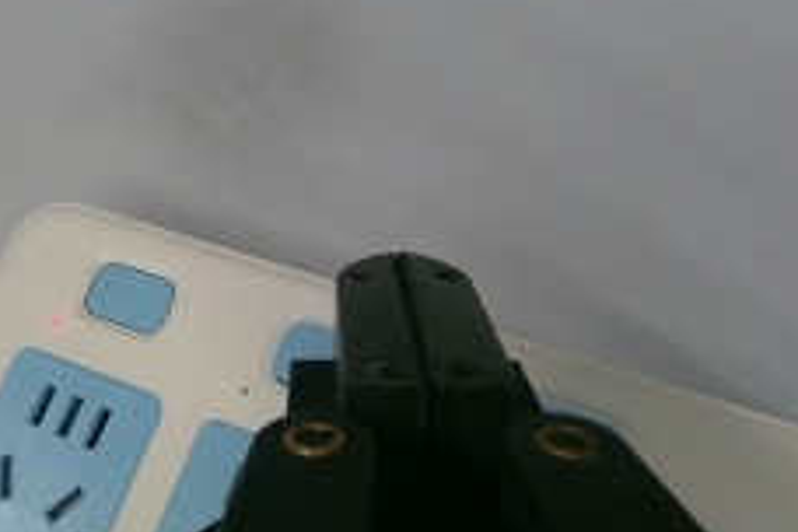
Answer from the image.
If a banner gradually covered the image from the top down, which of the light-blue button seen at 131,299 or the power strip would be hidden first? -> The light-blue button
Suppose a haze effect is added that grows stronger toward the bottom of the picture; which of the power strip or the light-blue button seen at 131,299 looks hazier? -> The power strip
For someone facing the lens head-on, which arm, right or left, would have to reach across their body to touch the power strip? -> Left
